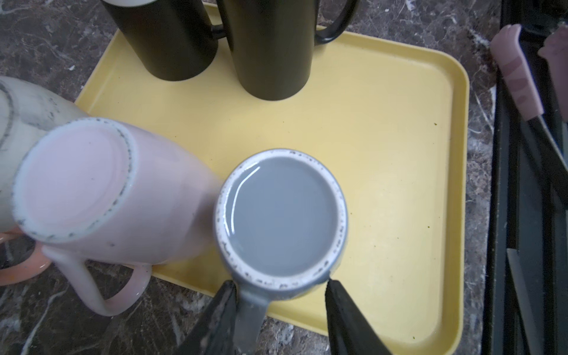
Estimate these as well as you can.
How much distance separates the camera from pixel (411,294)?
163 millimeters.

How much distance separates the camera from pixel (516,289)?
164 millimeters.

How much distance separates the camera from pixel (342,145)?
198 millimeters.

How much distance separates the camera from pixel (482,339)?
157 millimeters.

